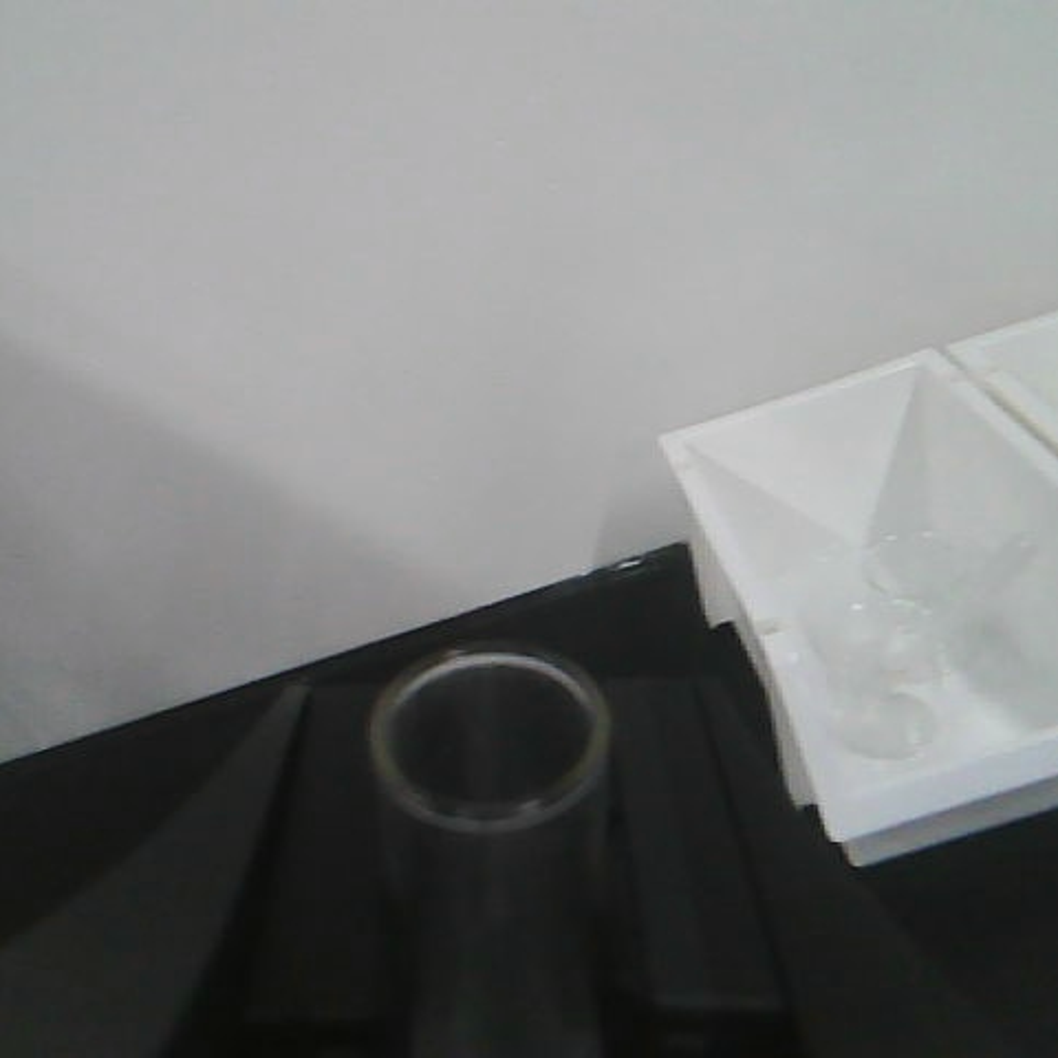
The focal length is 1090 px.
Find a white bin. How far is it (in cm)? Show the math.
Pixel: (887, 452)
Edges: (867, 372), (1010, 817)
Apparent size = √((1010 − 867)² + (817 − 372)²) = 467 px
Physical size ≈ 23.9 cm
Depth = focal length × physical size / apparent size = 1090 × 23.9 / 467 = 55.8 cm
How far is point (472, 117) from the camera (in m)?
0.558
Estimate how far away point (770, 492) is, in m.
0.609
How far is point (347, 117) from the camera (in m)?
0.551
